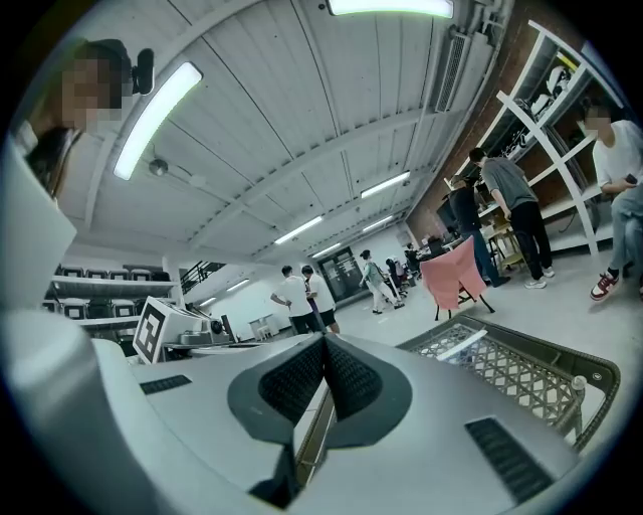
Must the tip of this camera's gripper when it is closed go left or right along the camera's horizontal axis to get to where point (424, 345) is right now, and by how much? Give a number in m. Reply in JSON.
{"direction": "right", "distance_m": 0.389}

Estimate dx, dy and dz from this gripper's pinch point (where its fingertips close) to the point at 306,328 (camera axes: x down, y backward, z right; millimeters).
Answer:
(1205, -2430, -314)

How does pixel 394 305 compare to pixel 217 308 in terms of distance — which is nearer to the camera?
pixel 394 305

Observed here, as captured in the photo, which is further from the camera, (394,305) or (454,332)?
(394,305)

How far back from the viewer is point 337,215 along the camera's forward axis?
3906mm

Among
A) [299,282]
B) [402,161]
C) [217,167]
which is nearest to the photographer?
[217,167]

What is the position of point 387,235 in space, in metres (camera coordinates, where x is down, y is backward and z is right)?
(-0.787, -5.268, 2.267)

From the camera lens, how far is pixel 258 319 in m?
4.38

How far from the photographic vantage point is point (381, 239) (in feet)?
17.24

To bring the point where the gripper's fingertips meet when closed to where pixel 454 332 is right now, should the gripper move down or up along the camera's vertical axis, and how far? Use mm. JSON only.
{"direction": "down", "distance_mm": 228}

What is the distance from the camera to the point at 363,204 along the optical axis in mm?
4240

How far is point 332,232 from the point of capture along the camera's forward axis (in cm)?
521.0

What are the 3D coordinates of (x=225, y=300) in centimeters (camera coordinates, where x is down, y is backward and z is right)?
(142.5, -443.2, -331.3)

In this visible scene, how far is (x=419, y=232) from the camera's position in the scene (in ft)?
17.91

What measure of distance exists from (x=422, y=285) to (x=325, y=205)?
3.52 meters

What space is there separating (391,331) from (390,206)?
4441mm

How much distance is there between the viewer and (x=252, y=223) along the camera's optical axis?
305.4 centimetres

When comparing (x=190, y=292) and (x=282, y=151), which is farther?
(x=190, y=292)

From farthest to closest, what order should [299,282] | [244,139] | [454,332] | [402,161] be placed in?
[402,161], [299,282], [244,139], [454,332]

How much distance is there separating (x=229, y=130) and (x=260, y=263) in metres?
3.71

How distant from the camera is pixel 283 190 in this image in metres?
2.59

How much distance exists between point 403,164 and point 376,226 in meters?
2.47

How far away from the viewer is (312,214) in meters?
3.78

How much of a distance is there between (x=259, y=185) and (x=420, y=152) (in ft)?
11.70

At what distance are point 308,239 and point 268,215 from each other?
202.3 cm

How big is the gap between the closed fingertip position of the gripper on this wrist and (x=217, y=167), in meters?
2.37

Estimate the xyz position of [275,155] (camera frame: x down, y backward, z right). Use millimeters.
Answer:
(-1423, -1829, -686)
